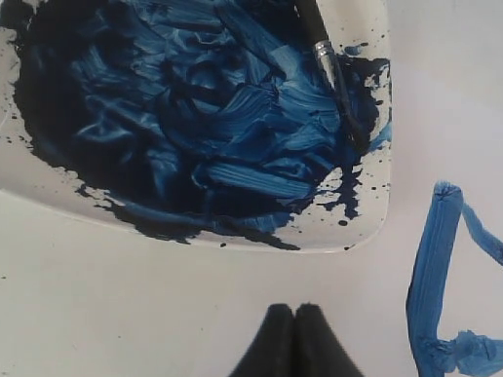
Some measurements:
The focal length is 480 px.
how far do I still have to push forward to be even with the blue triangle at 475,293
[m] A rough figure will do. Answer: 0.16 m
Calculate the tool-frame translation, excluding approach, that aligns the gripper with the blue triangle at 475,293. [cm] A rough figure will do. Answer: right: 11 cm, down: 8 cm
